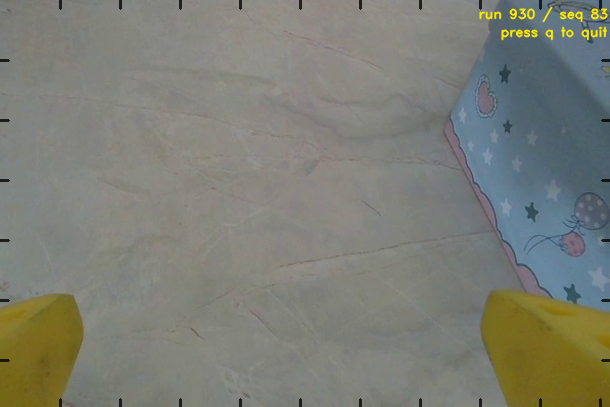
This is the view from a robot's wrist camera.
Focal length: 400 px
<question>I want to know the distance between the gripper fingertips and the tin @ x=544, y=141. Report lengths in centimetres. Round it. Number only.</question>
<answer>11</answer>
